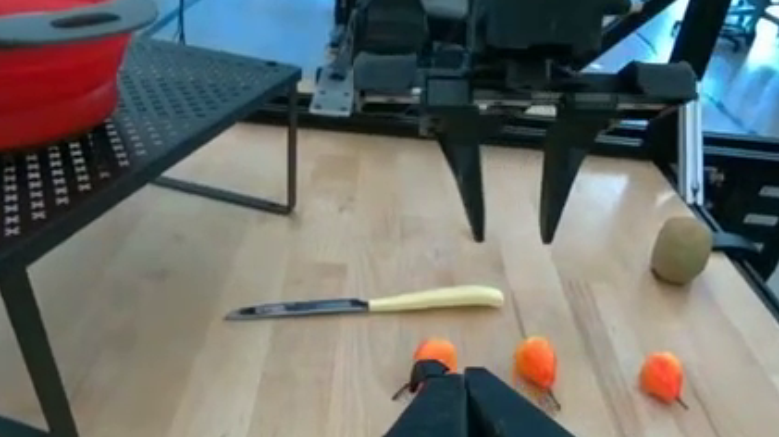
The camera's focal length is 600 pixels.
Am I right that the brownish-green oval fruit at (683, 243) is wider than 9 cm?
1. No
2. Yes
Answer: 1
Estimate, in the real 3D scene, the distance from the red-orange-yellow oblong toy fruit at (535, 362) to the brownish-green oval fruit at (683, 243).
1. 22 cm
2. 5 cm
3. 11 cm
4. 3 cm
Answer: 1
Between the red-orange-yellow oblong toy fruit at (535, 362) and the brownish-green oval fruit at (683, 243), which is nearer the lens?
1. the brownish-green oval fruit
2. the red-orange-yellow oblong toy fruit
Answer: 2
